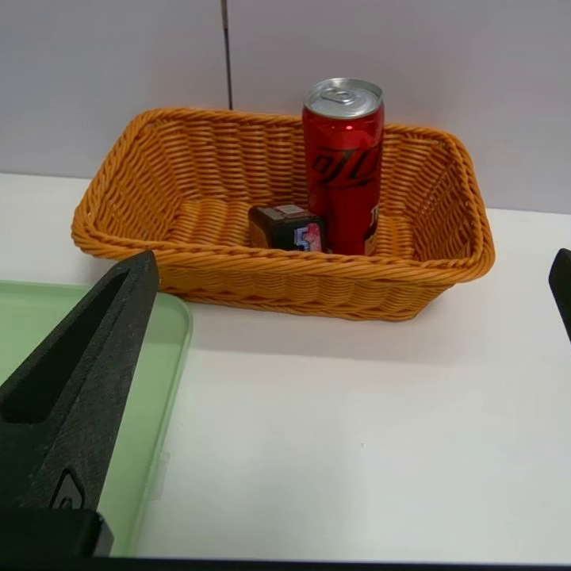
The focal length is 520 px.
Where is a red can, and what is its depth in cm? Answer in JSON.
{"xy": [344, 108], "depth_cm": 33.8}
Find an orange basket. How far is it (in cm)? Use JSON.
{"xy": [199, 163], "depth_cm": 48.8}
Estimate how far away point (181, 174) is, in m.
0.488
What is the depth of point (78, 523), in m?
0.062
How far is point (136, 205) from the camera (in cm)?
42.5
